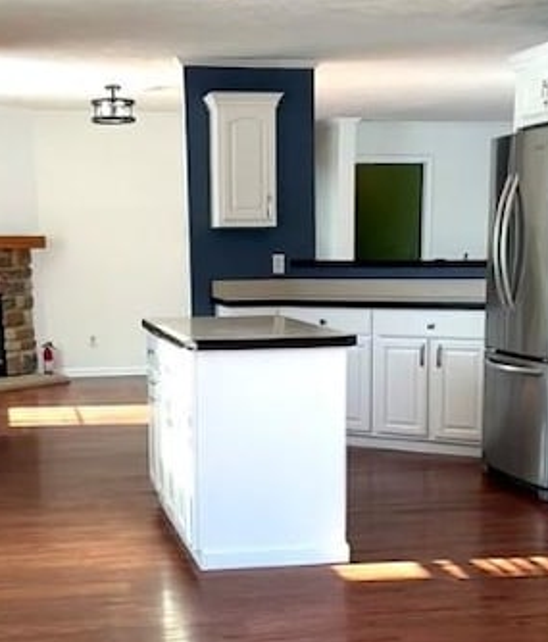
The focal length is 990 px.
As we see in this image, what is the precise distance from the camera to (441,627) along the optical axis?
313 cm

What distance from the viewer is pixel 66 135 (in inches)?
346

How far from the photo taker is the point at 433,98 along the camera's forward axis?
28.1ft

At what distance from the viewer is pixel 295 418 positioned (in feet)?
12.1

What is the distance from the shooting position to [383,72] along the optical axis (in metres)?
7.03

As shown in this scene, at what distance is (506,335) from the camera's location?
5.01m

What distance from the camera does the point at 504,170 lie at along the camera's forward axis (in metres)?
5.07

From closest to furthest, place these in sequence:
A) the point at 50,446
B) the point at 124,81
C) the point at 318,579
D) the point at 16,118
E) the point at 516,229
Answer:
the point at 318,579, the point at 516,229, the point at 50,446, the point at 124,81, the point at 16,118

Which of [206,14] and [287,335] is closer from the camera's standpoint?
[287,335]

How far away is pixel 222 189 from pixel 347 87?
1809mm

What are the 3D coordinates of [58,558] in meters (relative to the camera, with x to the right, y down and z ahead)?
(-0.85, 0.94, 3.81)

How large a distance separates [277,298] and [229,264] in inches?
28.6

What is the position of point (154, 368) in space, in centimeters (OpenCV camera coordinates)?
(-54, 22, 446)

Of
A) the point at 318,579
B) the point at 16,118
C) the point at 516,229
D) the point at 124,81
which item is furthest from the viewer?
the point at 16,118

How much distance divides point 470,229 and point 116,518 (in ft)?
22.4

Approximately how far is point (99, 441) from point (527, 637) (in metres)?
3.53

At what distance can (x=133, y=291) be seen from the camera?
29.7 feet

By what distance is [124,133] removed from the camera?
29.3 feet

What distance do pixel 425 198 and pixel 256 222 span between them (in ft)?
13.7

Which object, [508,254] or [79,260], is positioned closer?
[508,254]

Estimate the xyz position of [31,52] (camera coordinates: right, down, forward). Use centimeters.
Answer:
(-148, -162, 605)

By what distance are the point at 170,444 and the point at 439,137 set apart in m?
6.94

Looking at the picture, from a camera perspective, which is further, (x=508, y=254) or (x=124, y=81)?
(x=124, y=81)
